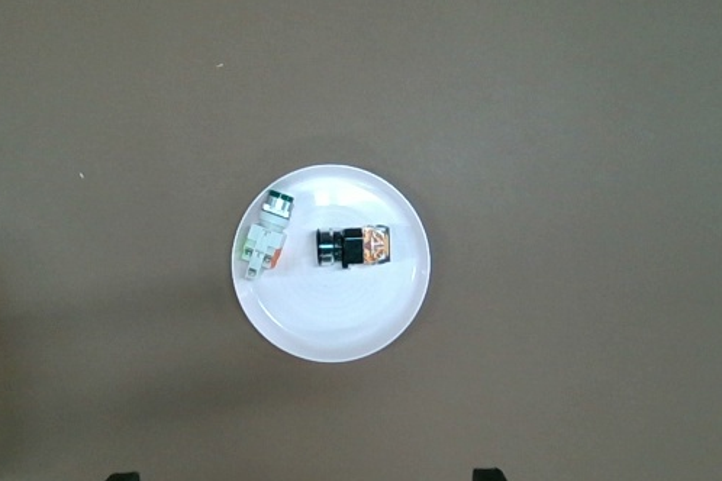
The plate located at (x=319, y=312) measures 18cm across.
